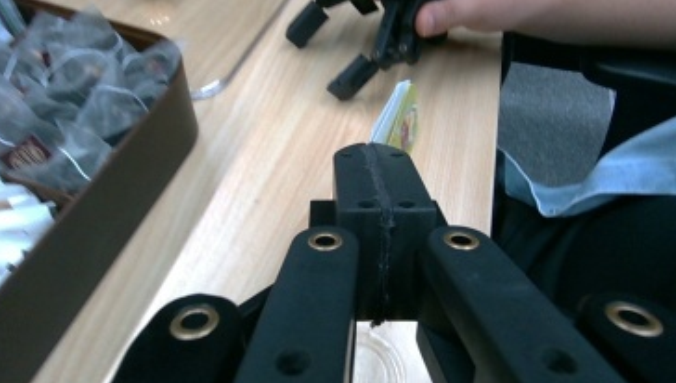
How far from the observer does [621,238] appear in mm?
275

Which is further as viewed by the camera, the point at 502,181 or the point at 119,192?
the point at 502,181

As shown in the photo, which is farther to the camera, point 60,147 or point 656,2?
point 656,2

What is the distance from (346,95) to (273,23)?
134mm

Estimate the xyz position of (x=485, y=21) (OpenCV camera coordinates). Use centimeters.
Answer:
(11.9, -13.7, 32.2)

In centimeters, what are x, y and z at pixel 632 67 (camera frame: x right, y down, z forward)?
(26.3, -11.0, 35.5)

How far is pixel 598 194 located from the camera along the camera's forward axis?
291 mm

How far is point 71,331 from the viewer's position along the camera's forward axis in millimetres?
216

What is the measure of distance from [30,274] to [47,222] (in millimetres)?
27

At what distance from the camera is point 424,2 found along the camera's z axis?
1.000ft

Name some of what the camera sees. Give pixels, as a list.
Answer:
- sachet [398,114]

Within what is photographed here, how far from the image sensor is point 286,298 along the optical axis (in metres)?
0.063

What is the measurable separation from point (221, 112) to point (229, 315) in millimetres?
282

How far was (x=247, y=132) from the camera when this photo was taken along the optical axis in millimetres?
312

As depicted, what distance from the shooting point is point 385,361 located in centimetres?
22.3

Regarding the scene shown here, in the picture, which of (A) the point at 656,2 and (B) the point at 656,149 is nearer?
(B) the point at 656,149

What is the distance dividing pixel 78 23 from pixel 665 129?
0.400 metres

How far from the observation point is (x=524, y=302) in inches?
2.41
